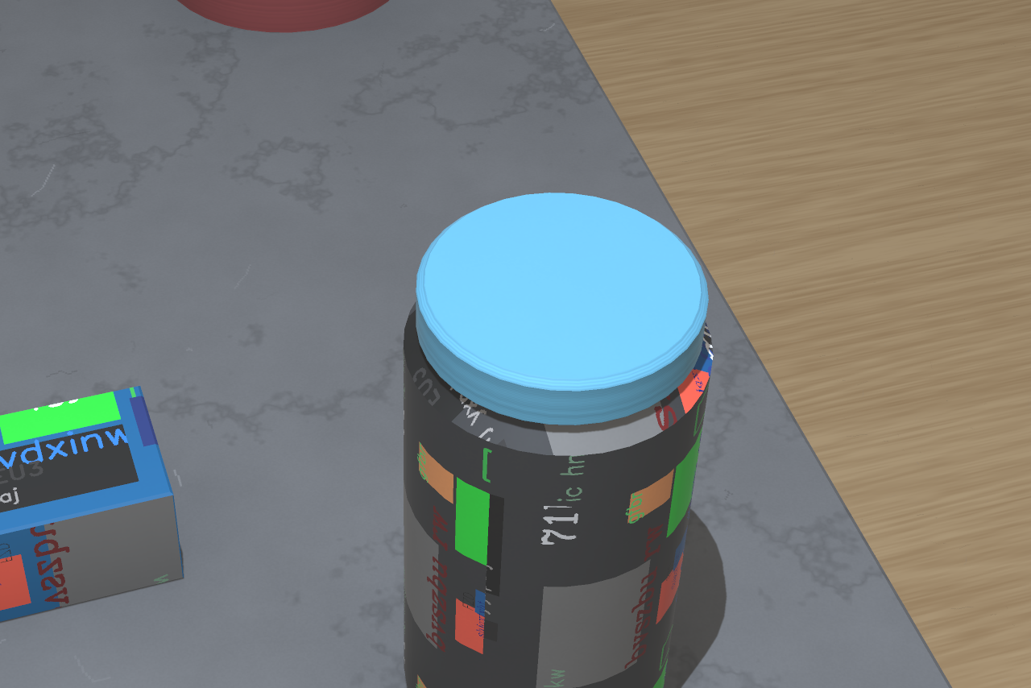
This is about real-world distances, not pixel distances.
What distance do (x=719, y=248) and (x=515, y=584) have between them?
60.47 inches

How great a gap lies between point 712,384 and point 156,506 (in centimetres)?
19.6

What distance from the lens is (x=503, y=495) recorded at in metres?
0.461

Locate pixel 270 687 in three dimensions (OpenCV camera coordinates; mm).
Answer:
(-70, 98, 561)

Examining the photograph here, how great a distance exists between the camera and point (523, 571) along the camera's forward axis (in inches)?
18.82

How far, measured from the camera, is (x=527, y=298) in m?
0.457

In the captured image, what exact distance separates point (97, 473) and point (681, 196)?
152.9 cm

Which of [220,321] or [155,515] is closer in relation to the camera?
[155,515]

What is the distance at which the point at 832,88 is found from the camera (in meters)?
2.201

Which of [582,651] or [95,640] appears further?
[95,640]

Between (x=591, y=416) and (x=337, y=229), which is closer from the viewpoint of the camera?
(x=591, y=416)

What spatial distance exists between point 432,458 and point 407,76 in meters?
0.332

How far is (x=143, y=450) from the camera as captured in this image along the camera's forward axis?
57.3cm

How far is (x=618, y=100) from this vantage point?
217.0 cm

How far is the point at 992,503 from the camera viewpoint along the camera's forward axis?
1758 mm

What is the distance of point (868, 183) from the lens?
2.081 metres

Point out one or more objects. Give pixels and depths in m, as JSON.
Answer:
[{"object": "jar", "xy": [550, 445], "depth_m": 0.448}]

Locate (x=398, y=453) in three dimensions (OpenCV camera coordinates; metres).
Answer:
(-0.038, 0.035, 0.628)
